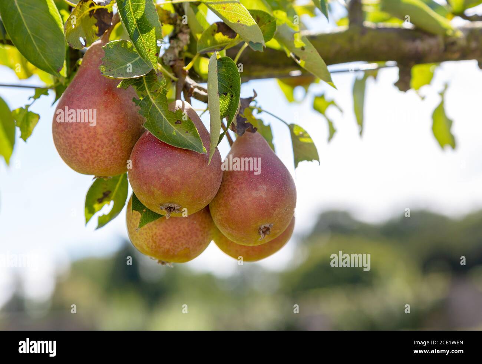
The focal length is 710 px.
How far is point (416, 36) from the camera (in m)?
0.77
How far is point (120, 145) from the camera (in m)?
0.51
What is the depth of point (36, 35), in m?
0.48
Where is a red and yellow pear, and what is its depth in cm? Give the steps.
Pixel: (96, 120)
Opposite edges: (92, 44), (99, 175)
Span in pixels = √((99 − 92)² + (175 − 44)²) = 131 px
True span ≈ 9.5 cm
Depth = focal length × true span / span in pixels = 710 × 9.5 / 131 = 51.5 cm
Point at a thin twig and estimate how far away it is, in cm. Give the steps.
Pixel: (271, 115)
Opposite edges: (254, 106), (289, 124)
Span in pixels = √((289 − 254)² + (124 − 106)²) = 39 px
True span ≈ 3.2 cm
Depth = focal length × true span / span in pixels = 710 × 3.2 / 39 = 58.3 cm
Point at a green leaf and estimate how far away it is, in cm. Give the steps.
Pixel: (213, 105)
Opposite edges: (210, 162), (213, 53)
Span in pixels = √((213 − 210)² + (162 − 53)²) = 109 px
True span ≈ 7.2 cm
Depth = focal length × true span / span in pixels = 710 × 7.2 / 109 = 46.9 cm
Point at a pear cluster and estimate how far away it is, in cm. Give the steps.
Pixel: (176, 174)
Opposite edges: (58, 104), (286, 241)
Span in pixels = √((286 − 58)² + (241 − 104)²) = 266 px
True span ≈ 19.6 cm
Depth = focal length × true span / span in pixels = 710 × 19.6 / 266 = 52.3 cm
